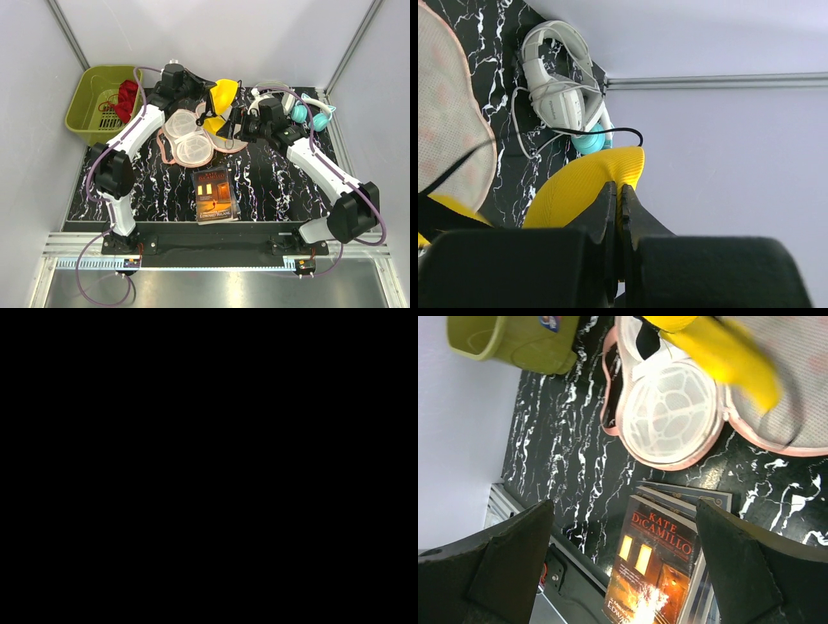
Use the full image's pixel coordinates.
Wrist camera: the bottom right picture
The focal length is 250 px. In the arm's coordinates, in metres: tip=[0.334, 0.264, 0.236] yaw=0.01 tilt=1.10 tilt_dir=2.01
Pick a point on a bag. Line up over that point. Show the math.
Bag: at (671, 418)
Where the gripper would land: (733, 496)
Offset right in the picture ≈ -0.083 m
Offset up in the picture ≈ 0.115 m
Picture right, in the arm's axes = (cos(yaw), sin(yaw)) = (cos(0.01), sin(0.01)) = (1.000, 0.010)
Picture up, in the arm's axes = (-sin(yaw), cos(yaw)) = (-0.010, 1.000)
Move = offset right * picture right + offset up * picture up = -0.083 * (1.000, 0.010) + 0.115 * (-0.010, 1.000) = (-0.084, 0.114) m
Goal = tip + move = (0.334, 0.264) + (-0.084, 0.114) = (0.250, 0.378) m
Length of the move = sqrt((-0.084)^2 + 0.114^2) = 0.142 m
Already lined up (within 0.02 m)? 0.142 >= 0.02, so no
